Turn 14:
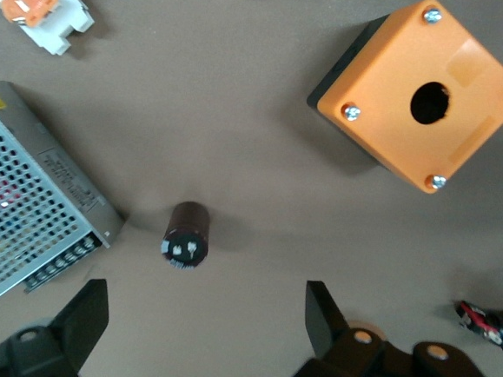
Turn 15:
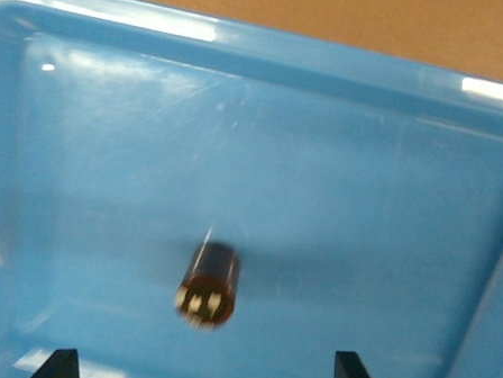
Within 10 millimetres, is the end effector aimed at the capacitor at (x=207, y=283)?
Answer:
No.
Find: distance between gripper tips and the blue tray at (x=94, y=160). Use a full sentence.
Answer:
The distance separating the blue tray at (x=94, y=160) from the fingertips is 142 millimetres.
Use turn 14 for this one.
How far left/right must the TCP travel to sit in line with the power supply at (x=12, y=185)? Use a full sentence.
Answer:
Seen from the wrist camera, the power supply at (x=12, y=185) is offset from the fingertips by 124 millimetres left.
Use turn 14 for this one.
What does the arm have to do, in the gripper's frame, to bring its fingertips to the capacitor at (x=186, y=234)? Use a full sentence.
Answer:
To land the fingertips on the capacitor at (x=186, y=234), translate the gripper 16 millimetres left, 19 millimetres up and 48 millimetres forward.
